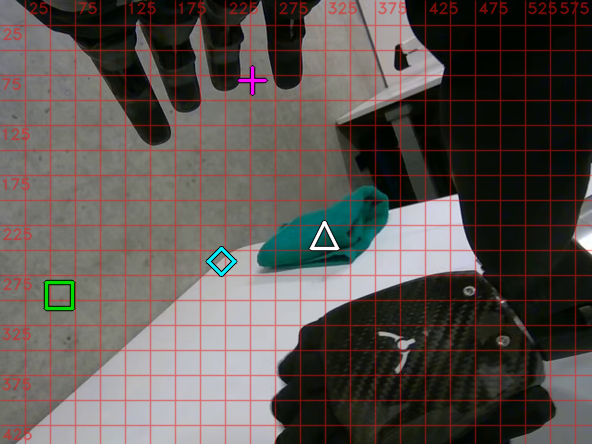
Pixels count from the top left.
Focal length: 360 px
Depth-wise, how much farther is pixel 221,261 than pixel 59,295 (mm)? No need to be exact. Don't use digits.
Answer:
three hundred eleven millimetres
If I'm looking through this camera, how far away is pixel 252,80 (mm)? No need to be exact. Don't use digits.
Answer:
one thousand two hundred twenty-six millimetres
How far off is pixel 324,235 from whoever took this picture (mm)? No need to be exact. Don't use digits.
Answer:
six hundred nine millimetres
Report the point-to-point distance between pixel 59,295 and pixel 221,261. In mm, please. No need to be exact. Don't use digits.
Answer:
three hundred seventy-eight millimetres
